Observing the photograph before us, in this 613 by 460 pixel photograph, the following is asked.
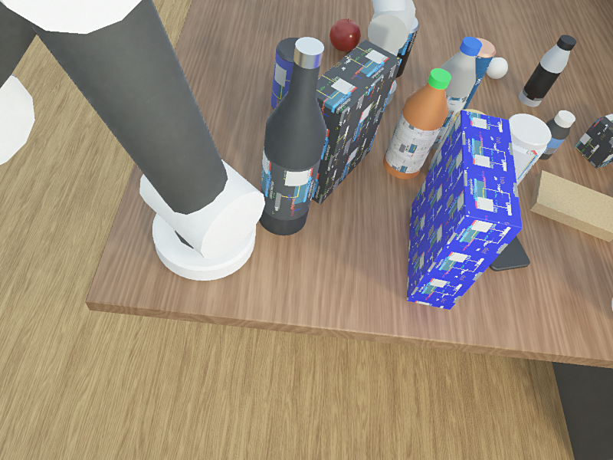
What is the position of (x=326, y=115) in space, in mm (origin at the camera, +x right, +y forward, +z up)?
(27, 634, 150)

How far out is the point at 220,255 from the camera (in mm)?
637

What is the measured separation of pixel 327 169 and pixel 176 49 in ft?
1.48

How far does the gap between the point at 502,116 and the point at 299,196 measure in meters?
0.53

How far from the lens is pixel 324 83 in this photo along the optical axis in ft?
2.10

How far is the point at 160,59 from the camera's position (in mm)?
370

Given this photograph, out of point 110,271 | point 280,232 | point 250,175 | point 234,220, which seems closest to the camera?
point 234,220

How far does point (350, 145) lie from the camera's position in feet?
2.37

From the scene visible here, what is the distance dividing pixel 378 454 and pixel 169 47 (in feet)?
3.74

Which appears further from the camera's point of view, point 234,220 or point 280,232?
point 280,232

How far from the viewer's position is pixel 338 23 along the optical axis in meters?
0.97

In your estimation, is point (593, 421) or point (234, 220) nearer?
point (234, 220)

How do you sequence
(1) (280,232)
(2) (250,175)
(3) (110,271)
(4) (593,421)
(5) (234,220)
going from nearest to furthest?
(5) (234,220) → (3) (110,271) → (1) (280,232) → (2) (250,175) → (4) (593,421)

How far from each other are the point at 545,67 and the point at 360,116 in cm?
47.2

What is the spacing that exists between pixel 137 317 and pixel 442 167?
100.1 centimetres

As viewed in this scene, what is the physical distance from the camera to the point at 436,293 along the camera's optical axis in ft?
2.18

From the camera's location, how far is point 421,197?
73.3 centimetres

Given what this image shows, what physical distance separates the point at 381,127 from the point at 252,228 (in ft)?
1.20

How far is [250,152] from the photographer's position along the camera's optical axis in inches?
32.06

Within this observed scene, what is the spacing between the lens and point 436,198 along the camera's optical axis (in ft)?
2.14

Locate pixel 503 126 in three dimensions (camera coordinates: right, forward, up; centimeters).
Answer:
(25.0, 61.5, 13.1)

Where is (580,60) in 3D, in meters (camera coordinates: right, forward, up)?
(0.628, 1.111, 0.389)
